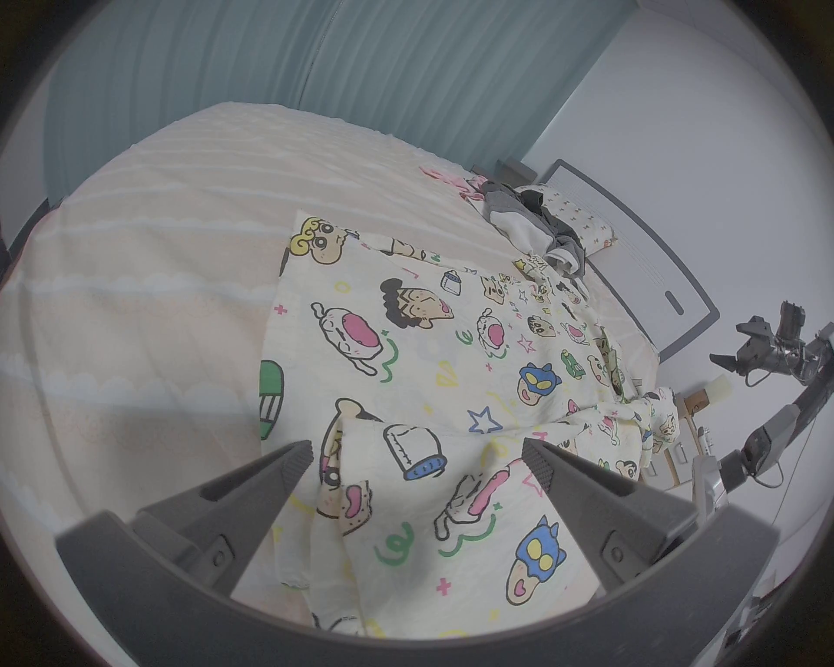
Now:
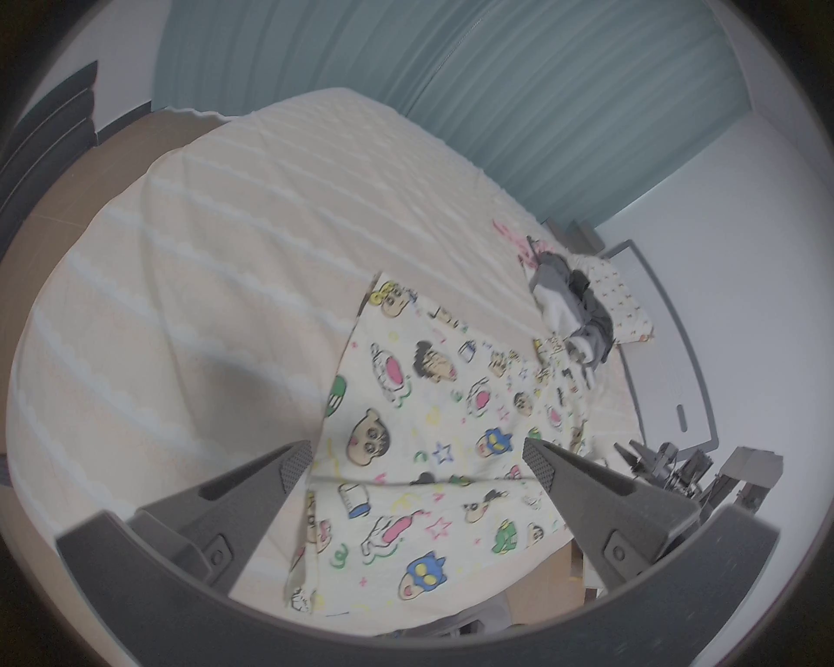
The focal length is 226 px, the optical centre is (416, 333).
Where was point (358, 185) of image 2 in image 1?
[253, 159]
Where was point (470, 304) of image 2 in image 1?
[430, 236]
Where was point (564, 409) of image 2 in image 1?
[578, 322]
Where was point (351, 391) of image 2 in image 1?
[295, 380]
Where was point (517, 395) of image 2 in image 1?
[530, 320]
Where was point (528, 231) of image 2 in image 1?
[459, 174]
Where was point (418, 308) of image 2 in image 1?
[364, 242]
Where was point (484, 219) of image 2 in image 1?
[410, 168]
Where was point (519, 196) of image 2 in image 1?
[437, 153]
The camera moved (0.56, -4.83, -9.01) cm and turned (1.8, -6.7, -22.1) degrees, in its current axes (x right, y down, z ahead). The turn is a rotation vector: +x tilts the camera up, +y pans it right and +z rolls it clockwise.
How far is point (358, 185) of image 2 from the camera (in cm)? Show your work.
Match in image 1: (253, 159)
Lens distortion: too large to triangulate
Estimated depth ≈ 35.4 cm
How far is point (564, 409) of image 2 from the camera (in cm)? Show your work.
Match in image 1: (578, 322)
Lens distortion: too large to triangulate
Estimated depth ≈ 41.1 cm
